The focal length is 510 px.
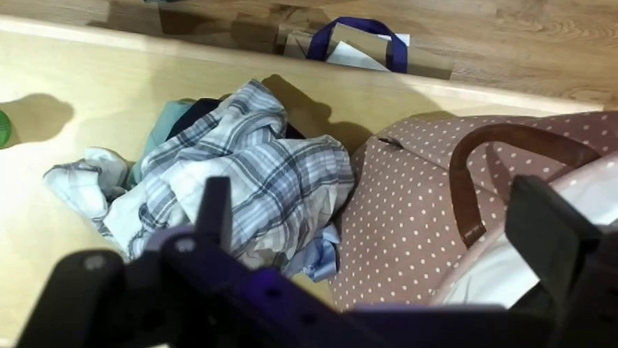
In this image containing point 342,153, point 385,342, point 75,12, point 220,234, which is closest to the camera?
point 385,342

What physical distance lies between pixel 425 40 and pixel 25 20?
0.891 m

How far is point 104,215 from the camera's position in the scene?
0.692 metres

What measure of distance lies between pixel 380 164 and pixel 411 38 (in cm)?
65.6

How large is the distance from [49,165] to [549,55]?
1.159 m

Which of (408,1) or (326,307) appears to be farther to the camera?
(408,1)

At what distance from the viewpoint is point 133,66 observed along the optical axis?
0.752m

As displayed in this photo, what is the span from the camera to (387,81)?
80.2 centimetres

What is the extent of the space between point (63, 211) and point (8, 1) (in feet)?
2.451

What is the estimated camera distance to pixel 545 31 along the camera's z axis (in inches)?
50.45

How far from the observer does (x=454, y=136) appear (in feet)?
1.931

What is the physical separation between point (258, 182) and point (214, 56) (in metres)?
0.260

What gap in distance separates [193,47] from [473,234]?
0.521 m

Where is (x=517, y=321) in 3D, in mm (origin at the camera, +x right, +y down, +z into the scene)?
(38, 27, 98)

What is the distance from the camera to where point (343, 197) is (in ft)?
2.415

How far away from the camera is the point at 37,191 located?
752 mm

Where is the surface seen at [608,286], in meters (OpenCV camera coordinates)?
(0.055, 0.020, 0.099)

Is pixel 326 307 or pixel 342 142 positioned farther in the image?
pixel 342 142

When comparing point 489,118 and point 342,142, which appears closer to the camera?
point 489,118

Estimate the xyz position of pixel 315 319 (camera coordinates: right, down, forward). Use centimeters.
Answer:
(0.1, 2.4, 8.7)

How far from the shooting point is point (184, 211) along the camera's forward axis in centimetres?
61.5

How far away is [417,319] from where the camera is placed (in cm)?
9.8

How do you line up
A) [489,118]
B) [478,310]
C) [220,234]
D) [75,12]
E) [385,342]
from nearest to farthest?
[385,342], [478,310], [220,234], [489,118], [75,12]
